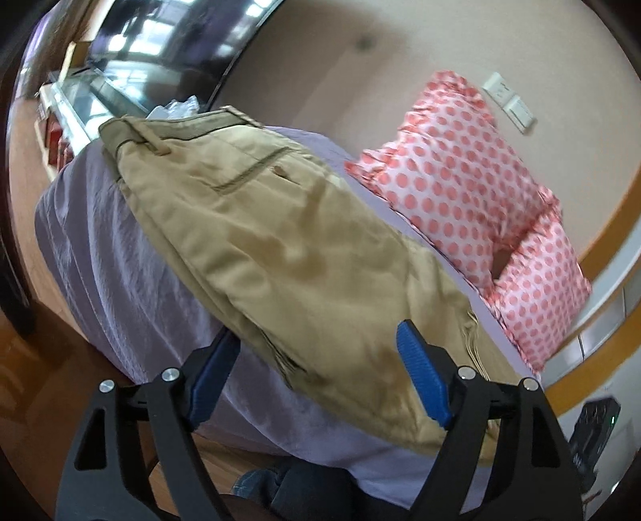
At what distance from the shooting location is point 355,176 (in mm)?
441

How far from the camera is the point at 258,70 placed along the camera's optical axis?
0.587 m

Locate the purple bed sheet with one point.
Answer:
(99,256)

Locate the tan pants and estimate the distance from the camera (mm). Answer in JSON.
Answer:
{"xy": [281, 248], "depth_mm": 129}

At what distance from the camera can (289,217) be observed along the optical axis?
0.151 m

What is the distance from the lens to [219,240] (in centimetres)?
9.6

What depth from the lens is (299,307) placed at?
4.05 inches

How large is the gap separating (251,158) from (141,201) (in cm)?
9.9

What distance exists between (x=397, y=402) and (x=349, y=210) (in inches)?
6.07

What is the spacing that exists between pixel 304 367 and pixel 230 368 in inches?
1.23

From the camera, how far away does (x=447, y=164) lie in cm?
46.7

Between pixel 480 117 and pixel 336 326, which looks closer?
pixel 336 326

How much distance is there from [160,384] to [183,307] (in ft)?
0.236

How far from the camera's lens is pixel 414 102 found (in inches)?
21.18

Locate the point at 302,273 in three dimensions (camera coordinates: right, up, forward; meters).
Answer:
(-0.009, -0.006, 0.129)

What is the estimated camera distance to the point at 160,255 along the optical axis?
9.9 centimetres

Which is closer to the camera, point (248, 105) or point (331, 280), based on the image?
point (331, 280)

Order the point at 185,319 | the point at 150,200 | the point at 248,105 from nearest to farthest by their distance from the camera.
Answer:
the point at 150,200 → the point at 185,319 → the point at 248,105

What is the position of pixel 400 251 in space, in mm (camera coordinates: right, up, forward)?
(81, 11, 239)
